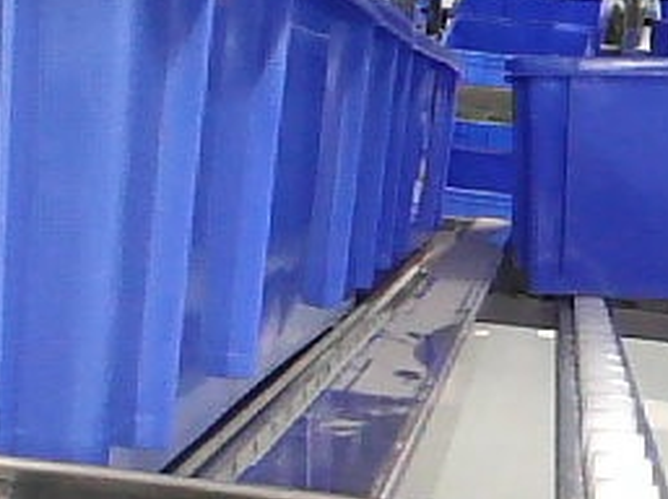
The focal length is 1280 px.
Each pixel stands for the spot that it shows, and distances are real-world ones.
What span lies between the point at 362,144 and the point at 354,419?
296 millimetres

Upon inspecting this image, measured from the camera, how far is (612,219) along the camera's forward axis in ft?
2.869

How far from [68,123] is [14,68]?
18mm

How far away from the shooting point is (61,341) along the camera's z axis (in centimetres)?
32.6

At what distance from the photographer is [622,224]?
87.4 centimetres

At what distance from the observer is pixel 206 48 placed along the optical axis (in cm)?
33.9

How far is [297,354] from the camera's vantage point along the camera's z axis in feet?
1.948

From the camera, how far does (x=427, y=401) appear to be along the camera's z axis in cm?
42.5

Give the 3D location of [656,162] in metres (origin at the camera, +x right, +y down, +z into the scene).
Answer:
(0.219, -0.060, 0.863)

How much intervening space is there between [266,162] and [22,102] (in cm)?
12.8

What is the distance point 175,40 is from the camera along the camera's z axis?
0.333 metres

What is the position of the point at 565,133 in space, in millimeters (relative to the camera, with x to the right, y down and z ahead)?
(158, -80, 873)

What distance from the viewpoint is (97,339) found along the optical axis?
325mm

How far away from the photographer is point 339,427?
1.271 feet

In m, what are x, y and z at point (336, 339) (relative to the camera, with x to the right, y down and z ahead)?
(0.001, 0.045, 0.648)
